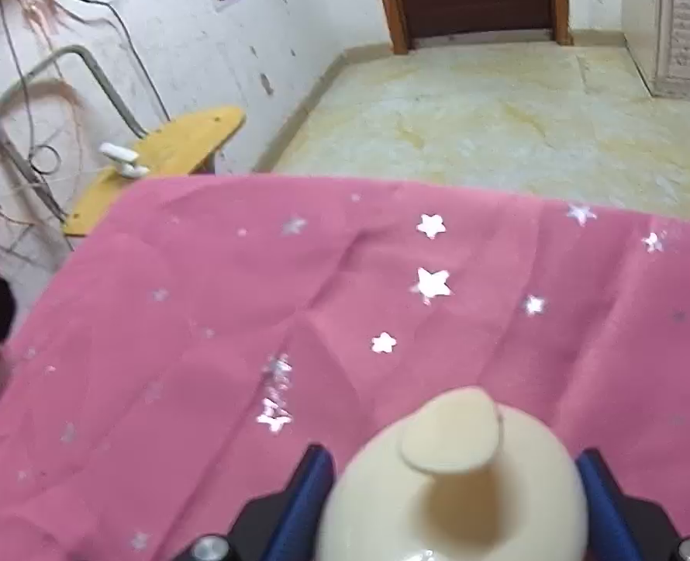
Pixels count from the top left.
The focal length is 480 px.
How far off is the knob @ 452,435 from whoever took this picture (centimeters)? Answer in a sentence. The camera is separated from the knob @ 452,435 by 8.9 centimeters.
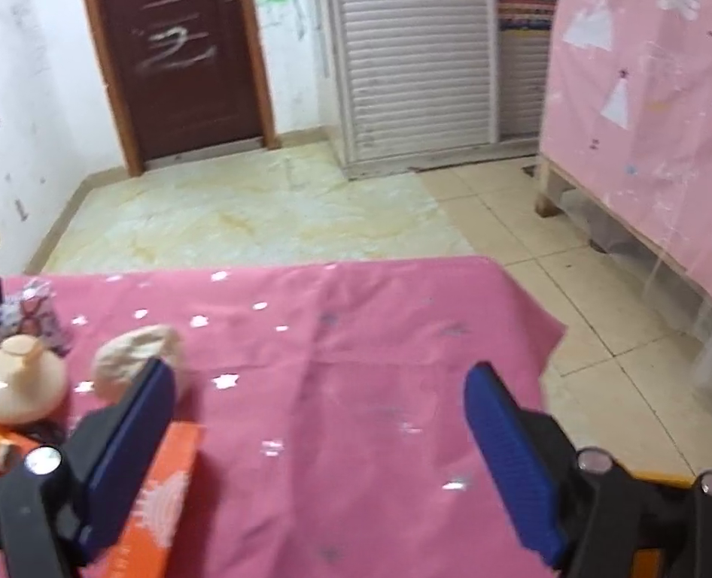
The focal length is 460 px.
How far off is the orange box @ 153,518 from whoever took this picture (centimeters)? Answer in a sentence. The camera is separated from the orange box @ 153,518 by 16.1 centimeters.
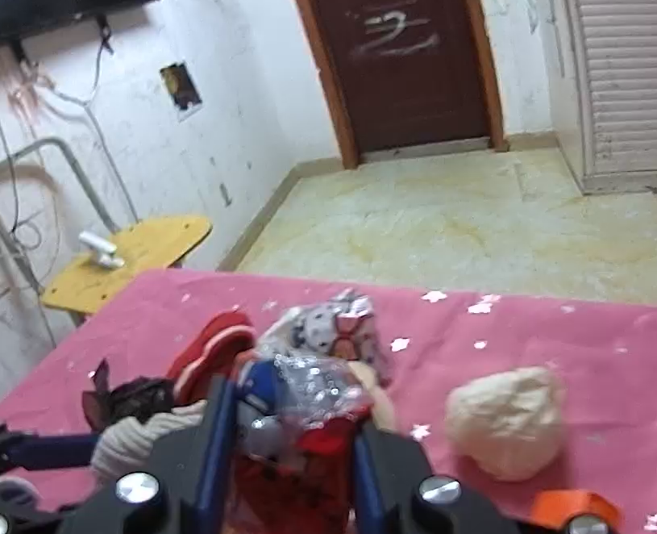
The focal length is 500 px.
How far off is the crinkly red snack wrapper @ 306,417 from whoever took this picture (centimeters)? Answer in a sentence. The camera is separated from the crinkly red snack wrapper @ 306,417 by 10.6 centimeters.
